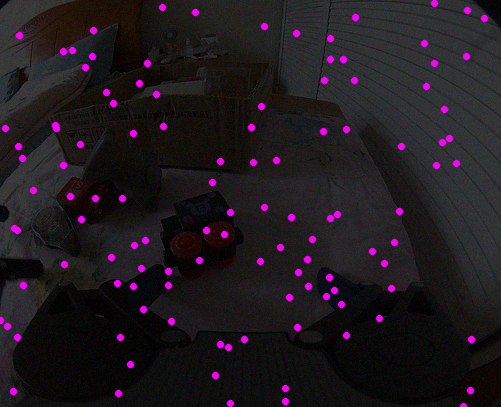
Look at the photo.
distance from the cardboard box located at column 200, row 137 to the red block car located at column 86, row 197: 11.6 centimeters
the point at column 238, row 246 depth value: 17.0 centimeters
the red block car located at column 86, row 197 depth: 17.0 centimeters
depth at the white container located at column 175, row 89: 25.6 centimeters
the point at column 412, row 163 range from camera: 31.3 centimeters
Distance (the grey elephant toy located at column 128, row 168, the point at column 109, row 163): 1.7 centimeters
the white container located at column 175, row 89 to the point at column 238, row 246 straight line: 21.7 centimeters
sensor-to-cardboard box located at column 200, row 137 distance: 20.0 centimeters
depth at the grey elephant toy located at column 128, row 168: 16.6 centimeters
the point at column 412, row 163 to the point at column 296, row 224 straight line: 29.5 centimeters
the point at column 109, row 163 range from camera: 15.5 centimeters
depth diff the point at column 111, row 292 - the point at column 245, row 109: -9.9 centimeters
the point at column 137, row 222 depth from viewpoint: 18.4 centimeters
